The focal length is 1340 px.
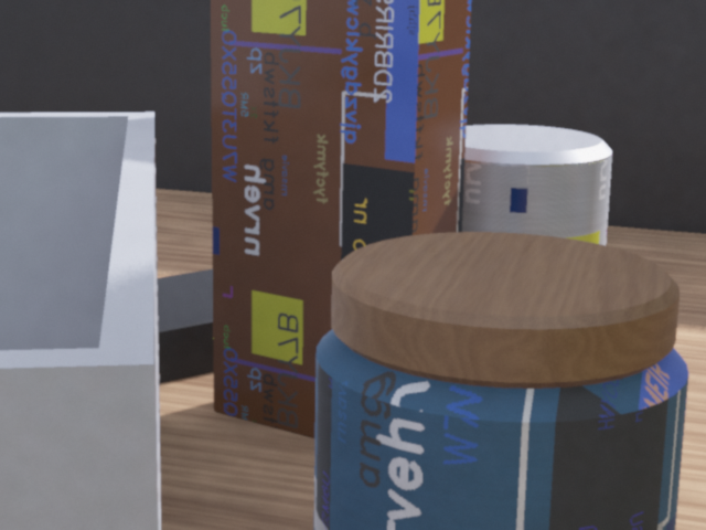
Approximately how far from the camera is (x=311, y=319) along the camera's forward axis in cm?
50.4

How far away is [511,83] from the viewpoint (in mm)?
880

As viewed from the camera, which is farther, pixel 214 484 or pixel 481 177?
pixel 481 177

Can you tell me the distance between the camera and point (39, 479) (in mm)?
232

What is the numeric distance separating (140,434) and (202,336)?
34.7 centimetres

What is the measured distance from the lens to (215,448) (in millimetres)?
504

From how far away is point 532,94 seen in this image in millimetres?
878

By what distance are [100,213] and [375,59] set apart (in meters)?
0.126

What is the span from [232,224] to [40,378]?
0.950 feet

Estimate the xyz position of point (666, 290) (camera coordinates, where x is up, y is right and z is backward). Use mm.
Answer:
(-5, 66, -284)

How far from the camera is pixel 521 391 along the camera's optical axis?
0.876ft

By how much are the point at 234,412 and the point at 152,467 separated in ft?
0.986

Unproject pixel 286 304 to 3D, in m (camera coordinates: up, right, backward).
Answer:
(-0.015, -0.025, -0.509)

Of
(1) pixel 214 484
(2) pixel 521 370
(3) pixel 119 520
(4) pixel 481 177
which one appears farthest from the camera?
(4) pixel 481 177

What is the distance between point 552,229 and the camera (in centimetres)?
50.8

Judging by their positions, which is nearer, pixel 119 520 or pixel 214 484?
pixel 119 520

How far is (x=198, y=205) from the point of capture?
36.16 inches

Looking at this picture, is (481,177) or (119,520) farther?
(481,177)

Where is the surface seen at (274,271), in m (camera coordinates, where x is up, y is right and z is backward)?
(-0.002, -0.030, -0.508)

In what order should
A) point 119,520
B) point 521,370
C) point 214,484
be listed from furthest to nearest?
point 214,484
point 521,370
point 119,520

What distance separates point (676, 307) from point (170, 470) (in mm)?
247

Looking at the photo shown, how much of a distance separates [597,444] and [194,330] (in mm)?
329

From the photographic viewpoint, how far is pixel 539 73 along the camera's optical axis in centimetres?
87.3
